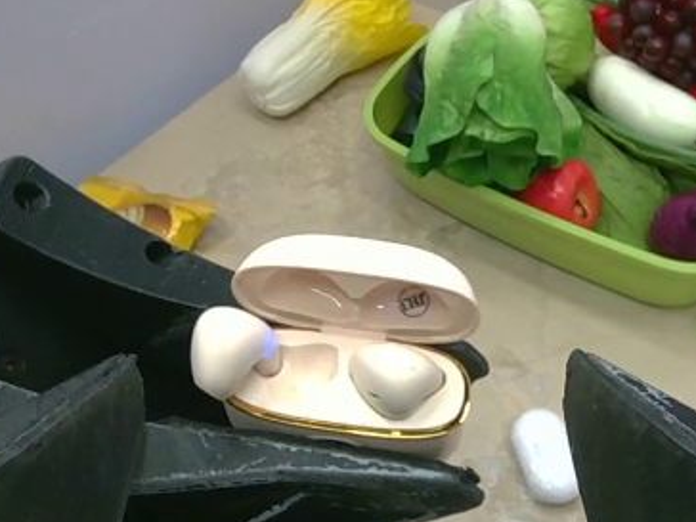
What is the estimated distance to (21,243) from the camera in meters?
0.165

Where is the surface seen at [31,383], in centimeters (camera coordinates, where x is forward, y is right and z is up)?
(16.9, -7.1, -2.8)

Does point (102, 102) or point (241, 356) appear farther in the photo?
point (102, 102)

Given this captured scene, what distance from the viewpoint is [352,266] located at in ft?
0.509

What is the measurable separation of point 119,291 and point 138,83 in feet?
2.276

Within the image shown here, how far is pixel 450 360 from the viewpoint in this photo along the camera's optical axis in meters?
0.162

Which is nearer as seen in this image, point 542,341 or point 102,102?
point 542,341

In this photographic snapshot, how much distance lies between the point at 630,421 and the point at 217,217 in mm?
633

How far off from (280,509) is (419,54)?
562mm

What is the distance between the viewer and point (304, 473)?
0.151m

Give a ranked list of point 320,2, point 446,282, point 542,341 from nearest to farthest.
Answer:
point 446,282 → point 542,341 → point 320,2

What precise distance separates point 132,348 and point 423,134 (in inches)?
15.63

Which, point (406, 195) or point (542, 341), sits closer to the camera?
point (542, 341)

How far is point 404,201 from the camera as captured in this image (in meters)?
0.697

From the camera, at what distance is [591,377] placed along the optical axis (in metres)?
0.130

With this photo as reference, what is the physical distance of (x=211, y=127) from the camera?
2.647 feet

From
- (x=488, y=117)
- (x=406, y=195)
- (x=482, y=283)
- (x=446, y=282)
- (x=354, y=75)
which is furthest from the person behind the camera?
(x=354, y=75)

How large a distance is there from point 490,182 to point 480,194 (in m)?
0.012

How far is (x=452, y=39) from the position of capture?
587mm

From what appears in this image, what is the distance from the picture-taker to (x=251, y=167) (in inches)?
29.78

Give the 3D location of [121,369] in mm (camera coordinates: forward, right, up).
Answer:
(136, -41, -20)

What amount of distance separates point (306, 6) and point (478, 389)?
1.451 ft

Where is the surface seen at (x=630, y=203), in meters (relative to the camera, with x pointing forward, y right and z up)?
(0.608, 0.229, 0.047)
